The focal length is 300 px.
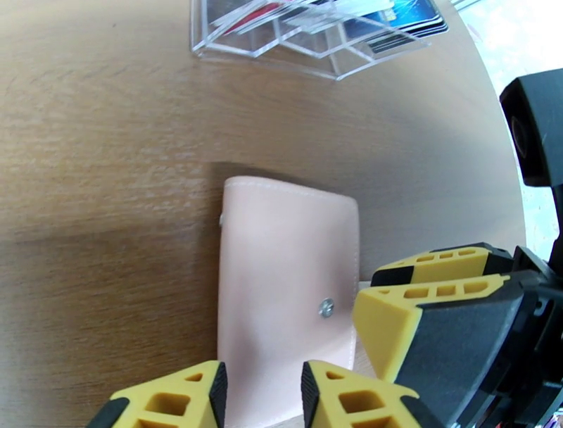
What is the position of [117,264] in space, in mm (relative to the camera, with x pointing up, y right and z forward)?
(-16, -57, 101)

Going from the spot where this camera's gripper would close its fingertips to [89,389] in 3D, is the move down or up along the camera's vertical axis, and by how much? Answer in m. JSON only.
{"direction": "down", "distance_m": 0.019}

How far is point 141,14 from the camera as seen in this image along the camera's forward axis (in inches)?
4.33

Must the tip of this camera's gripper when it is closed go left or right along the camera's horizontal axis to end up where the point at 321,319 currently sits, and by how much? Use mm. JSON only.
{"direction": "right", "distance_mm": 22}

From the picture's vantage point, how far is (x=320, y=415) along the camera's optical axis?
61mm

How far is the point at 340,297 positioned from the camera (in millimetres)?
136

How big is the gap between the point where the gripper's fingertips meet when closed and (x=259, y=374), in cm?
2.7

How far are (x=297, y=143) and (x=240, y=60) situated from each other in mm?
53

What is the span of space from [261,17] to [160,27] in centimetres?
5.0

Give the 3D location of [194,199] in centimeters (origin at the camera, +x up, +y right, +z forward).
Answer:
(0.9, -3.0, 11.8)

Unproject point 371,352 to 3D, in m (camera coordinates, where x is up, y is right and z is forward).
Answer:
(-0.049, 0.039, 0.100)

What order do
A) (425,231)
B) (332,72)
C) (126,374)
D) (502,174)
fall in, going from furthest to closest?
(502,174)
(425,231)
(332,72)
(126,374)

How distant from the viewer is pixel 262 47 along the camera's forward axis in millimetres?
129

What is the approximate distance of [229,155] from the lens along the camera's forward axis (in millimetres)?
127

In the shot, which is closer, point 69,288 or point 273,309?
point 69,288

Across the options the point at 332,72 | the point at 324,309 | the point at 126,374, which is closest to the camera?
the point at 126,374

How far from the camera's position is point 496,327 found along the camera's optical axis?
6.3cm

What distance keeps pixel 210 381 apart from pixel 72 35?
0.512ft

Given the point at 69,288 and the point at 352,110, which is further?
the point at 352,110

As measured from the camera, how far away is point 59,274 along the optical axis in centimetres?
8.9

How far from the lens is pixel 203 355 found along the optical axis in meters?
0.113

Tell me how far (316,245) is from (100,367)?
0.107m

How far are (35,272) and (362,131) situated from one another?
18.5 centimetres

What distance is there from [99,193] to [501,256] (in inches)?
6.95

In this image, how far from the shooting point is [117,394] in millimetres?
62

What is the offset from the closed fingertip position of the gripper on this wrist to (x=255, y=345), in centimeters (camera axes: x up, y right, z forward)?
(-0.1, -0.8, 2.2)
